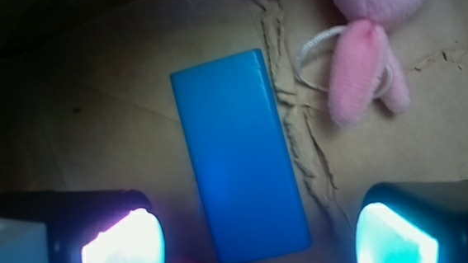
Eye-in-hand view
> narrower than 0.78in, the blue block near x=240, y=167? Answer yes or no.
no
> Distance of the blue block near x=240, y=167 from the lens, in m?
Somewhere near 0.10m.
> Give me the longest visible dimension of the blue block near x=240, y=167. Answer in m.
Somewhere around 0.08m.
